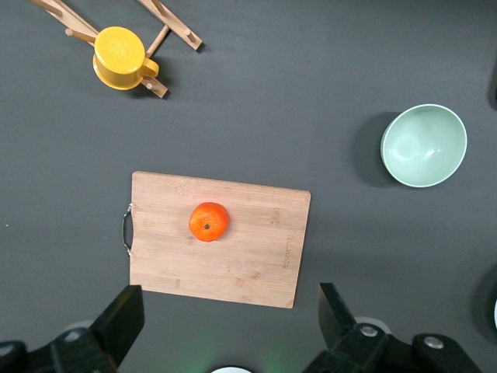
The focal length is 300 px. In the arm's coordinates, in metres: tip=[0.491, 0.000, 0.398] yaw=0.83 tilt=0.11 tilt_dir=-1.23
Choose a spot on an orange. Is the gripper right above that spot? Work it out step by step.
Orange: at (210, 219)
Where the gripper would land: (255, 184)
Error right in the picture ≈ -0.076 m
Error up in the picture ≈ -0.048 m
Picture right, in the arm's axes = (cos(yaw), sin(yaw)) = (cos(0.83), sin(0.83)) = (0.675, 0.738)
Picture up, in the arm's axes = (-sin(yaw), cos(yaw)) = (-0.738, 0.675)
Move = error right · picture right + error up · picture up = -0.076 · (0.675, 0.738) + (-0.048) · (-0.738, 0.675) = (-0.016, -0.088) m
New position = tip + move = (0.491, 0.000) + (-0.016, -0.088) = (0.475, -0.088) m
Length of the move = √((-0.016)² + (-0.088)²) = 0.089 m
Lined up (within 0.02 m)? 0.089 ≥ 0.02, so no
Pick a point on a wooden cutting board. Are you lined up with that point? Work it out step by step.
Wooden cutting board: at (251, 266)
Where the gripper would land: (255, 184)
Error right in the picture ≈ -0.012 m
Error up in the picture ≈ -0.159 m
Picture right, in the arm's axes = (cos(yaw), sin(yaw)) = (cos(0.83), sin(0.83)) = (0.675, 0.738)
Picture up, in the arm's axes = (-sin(yaw), cos(yaw)) = (-0.738, 0.675)
Move = error right · picture right + error up · picture up = -0.012 · (0.675, 0.738) + (-0.159) · (-0.738, 0.675) = (0.109, -0.116) m
New position = tip + move = (0.491, 0.000) + (0.109, -0.116) = (0.600, -0.116) m
Length of the move = √(0.109² + (-0.116)²) = 0.159 m
Lined up (within 0.02 m)? 0.159 ≥ 0.02, so no
